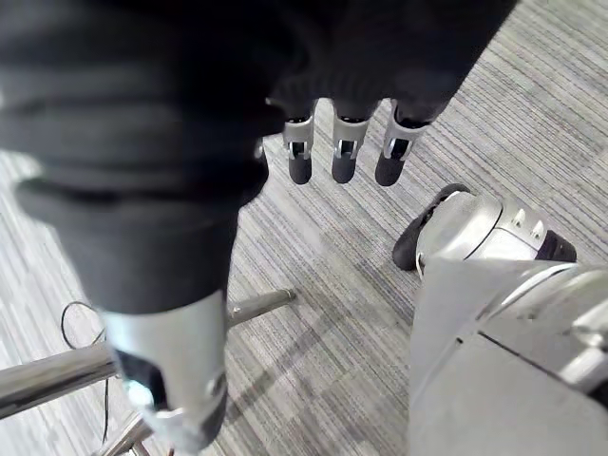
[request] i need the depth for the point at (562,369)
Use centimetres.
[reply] 9.8 cm
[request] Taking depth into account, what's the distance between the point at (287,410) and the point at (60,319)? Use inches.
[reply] 28.7 in
